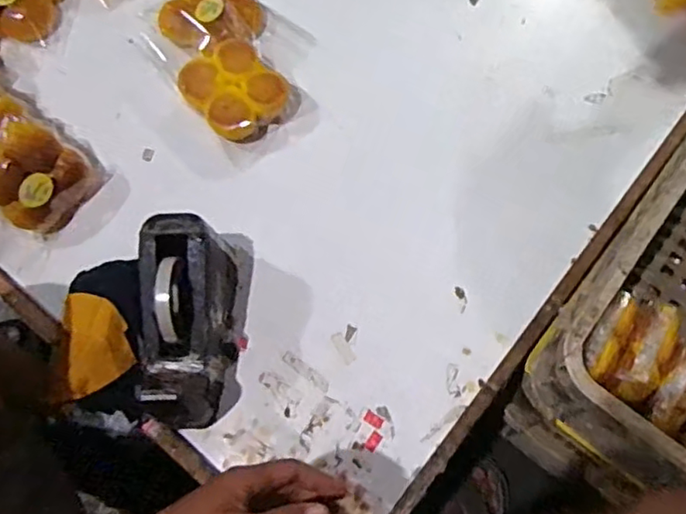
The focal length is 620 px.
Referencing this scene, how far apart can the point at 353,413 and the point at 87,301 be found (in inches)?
11.98

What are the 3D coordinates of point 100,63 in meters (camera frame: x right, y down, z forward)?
(-0.313, -0.251, 0.814)

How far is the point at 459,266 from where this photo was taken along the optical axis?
710 mm

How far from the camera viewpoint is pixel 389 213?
74.3 cm

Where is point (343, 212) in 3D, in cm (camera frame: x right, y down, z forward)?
(0.1, -5.3, 74.7)

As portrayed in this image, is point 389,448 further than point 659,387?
Yes

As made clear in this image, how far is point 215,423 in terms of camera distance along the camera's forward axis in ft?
2.191

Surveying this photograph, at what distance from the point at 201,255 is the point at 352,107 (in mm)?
293

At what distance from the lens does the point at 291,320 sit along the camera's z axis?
2.319 feet

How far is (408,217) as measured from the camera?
73.9 centimetres

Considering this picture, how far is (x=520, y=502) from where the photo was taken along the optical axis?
849 millimetres

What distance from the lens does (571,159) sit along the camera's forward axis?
74.7 cm

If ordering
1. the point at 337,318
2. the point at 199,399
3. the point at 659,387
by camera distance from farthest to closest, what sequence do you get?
the point at 337,318 → the point at 199,399 → the point at 659,387

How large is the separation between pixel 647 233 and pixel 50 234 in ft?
2.130

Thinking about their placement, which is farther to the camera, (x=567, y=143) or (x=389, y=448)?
(x=567, y=143)

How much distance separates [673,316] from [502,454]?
1.260 feet

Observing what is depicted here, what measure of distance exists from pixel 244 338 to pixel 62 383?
0.184 metres

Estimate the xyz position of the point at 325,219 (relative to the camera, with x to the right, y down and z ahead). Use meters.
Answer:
(-0.021, -0.045, 0.744)

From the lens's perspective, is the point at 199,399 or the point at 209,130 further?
the point at 209,130

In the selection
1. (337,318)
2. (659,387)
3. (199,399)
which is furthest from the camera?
(337,318)

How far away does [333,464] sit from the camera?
650mm

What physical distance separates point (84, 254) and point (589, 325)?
0.546 m

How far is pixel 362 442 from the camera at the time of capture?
656 millimetres
